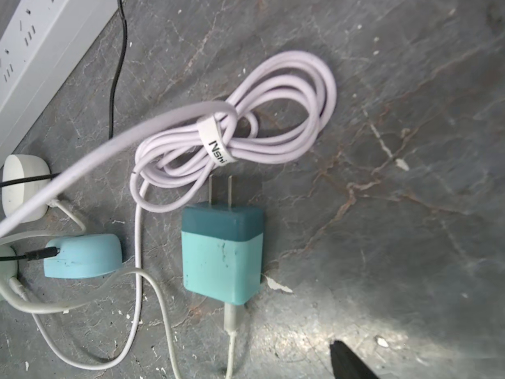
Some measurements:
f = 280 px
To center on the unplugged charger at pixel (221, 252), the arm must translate left.
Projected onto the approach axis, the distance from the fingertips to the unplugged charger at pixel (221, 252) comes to 60 mm.
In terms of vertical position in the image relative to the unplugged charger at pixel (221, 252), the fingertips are further down.
